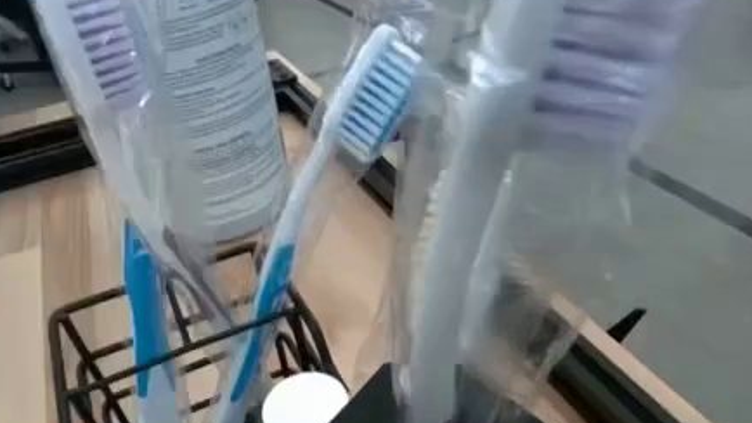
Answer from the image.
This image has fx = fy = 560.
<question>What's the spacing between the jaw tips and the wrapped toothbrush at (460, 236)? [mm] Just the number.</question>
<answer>48</answer>
